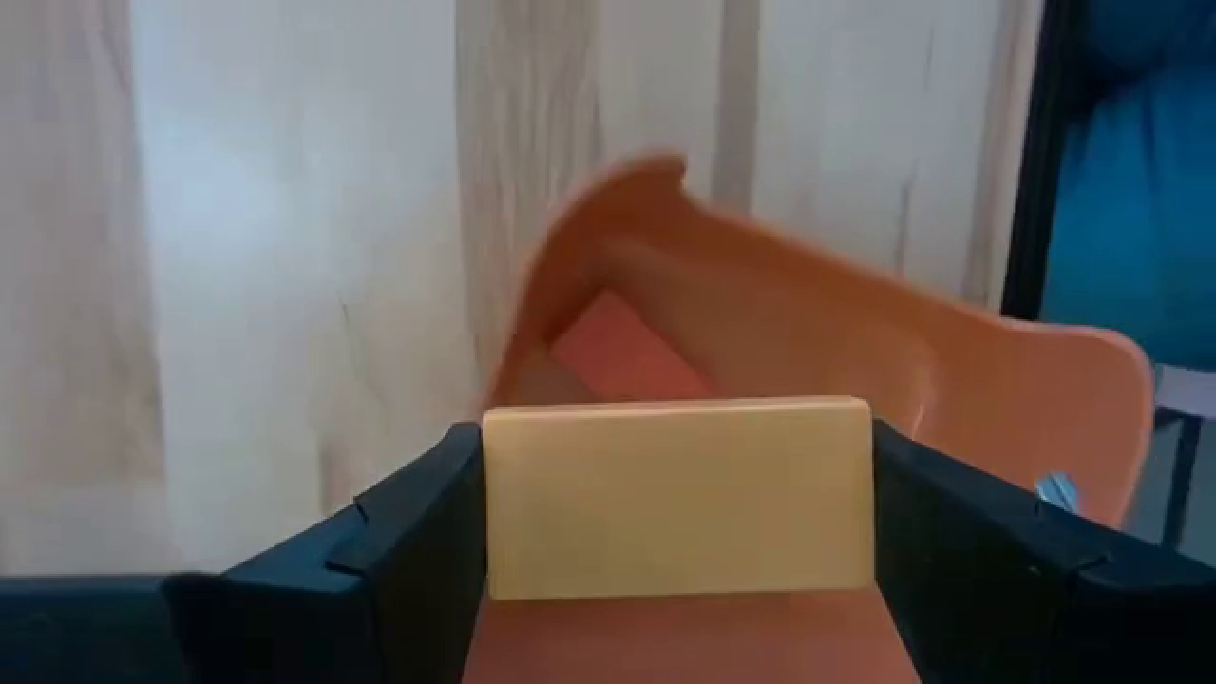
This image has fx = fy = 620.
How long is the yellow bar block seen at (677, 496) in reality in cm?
Approximately 5.9 cm
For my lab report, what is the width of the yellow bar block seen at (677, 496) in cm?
Approximately 2.9 cm
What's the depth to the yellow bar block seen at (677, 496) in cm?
Approximately 9.3 cm
